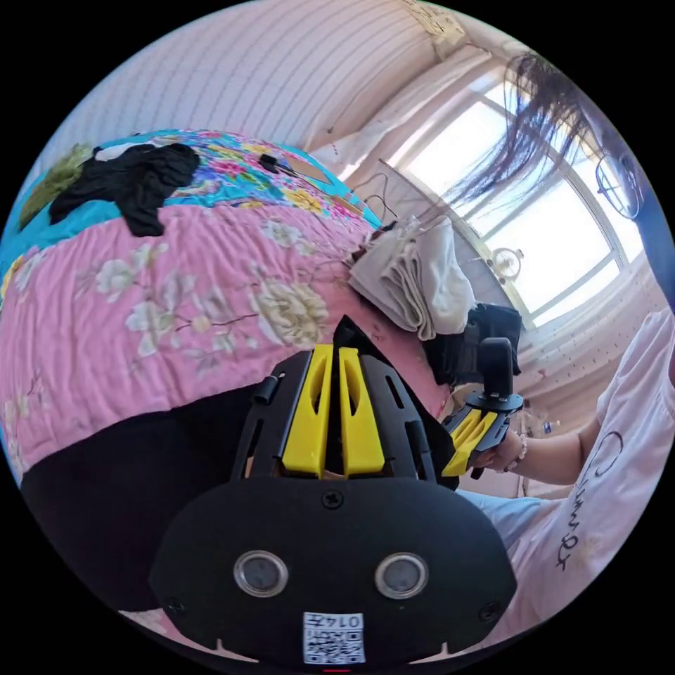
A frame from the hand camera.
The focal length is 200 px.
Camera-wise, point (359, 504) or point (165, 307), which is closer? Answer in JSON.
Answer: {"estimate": "point (359, 504)"}
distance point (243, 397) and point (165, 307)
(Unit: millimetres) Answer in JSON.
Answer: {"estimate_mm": 226}
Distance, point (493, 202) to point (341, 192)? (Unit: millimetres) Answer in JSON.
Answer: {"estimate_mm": 1417}
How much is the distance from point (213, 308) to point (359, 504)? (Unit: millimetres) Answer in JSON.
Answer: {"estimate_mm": 407}
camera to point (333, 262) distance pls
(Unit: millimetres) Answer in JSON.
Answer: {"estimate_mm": 618}
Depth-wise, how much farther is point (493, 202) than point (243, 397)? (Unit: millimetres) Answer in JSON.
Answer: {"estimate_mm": 893}
